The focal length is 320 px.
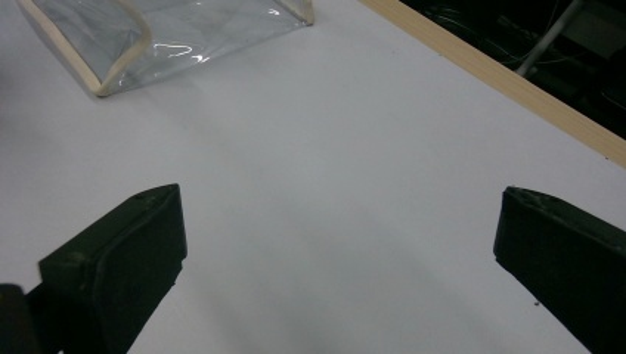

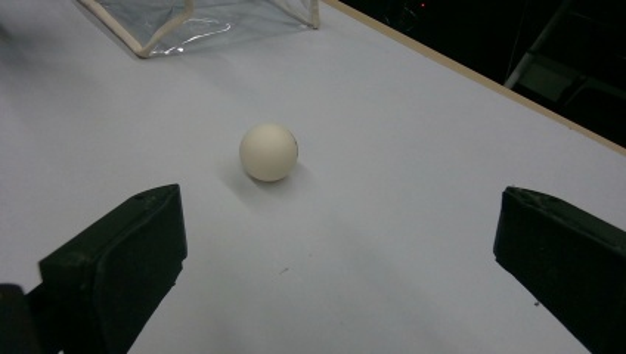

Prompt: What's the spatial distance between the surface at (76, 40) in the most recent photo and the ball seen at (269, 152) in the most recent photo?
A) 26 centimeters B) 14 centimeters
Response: A) 26 centimeters

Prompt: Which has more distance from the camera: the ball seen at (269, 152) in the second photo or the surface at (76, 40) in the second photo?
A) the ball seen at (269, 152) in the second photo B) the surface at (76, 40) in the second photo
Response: B) the surface at (76, 40) in the second photo

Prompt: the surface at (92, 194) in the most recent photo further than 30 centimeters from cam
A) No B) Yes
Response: A) No

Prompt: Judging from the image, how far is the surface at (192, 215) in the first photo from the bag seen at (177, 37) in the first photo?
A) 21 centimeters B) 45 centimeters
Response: A) 21 centimeters

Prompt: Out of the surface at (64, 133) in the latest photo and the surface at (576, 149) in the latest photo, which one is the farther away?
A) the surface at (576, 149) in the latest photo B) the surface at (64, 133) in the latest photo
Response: A) the surface at (576, 149) in the latest photo

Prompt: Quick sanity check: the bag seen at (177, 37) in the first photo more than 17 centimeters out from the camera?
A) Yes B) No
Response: A) Yes

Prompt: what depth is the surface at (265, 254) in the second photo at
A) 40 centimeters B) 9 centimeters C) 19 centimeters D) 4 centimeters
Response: C) 19 centimeters

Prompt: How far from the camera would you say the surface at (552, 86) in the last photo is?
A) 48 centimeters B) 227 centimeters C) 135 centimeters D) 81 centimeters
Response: C) 135 centimeters

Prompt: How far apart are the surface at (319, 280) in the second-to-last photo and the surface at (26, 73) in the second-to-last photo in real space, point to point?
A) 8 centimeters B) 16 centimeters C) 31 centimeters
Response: C) 31 centimeters

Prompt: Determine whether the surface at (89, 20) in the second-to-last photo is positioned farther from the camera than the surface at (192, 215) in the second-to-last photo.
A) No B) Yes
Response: B) Yes

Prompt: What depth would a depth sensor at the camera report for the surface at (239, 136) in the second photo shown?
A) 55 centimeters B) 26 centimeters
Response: B) 26 centimeters

